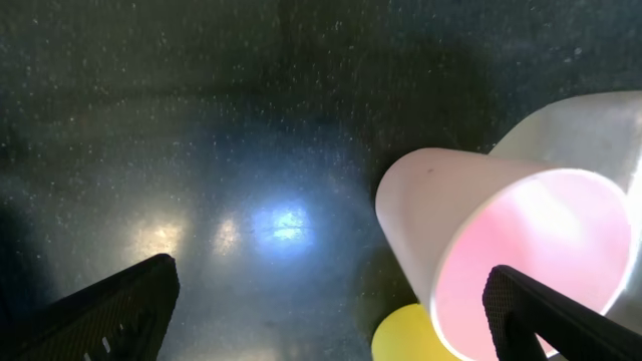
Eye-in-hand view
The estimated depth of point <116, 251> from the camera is 0.152 m.
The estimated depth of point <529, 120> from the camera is 0.189 m.
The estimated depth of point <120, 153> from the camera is 0.140 m.
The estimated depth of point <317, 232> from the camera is 0.175 m.
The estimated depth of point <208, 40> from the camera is 0.137 m.
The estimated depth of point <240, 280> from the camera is 0.171 m.
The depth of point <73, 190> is 0.140 m.
